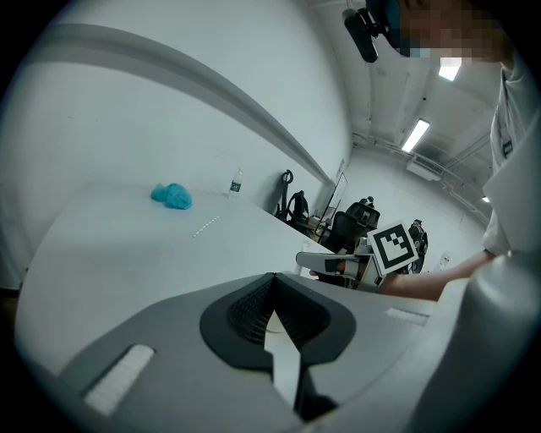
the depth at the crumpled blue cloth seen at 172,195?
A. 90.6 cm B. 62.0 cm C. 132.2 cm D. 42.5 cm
D. 42.5 cm
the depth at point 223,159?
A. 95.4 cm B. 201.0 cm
A. 95.4 cm
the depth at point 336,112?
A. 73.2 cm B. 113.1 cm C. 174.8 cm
C. 174.8 cm
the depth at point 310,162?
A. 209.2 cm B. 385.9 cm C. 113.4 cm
A. 209.2 cm
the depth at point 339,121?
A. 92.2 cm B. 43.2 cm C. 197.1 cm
C. 197.1 cm
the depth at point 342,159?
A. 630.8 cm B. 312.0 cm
B. 312.0 cm
